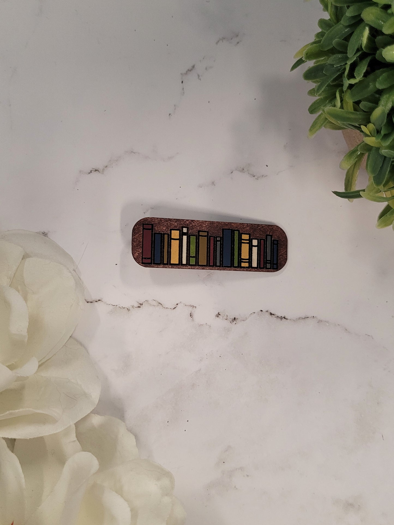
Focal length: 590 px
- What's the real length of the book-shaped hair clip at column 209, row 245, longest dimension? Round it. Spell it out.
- Seven centimetres.
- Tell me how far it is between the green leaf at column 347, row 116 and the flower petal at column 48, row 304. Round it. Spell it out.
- Thirteen centimetres.
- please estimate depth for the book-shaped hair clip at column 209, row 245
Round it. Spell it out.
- Twenty-five centimetres.
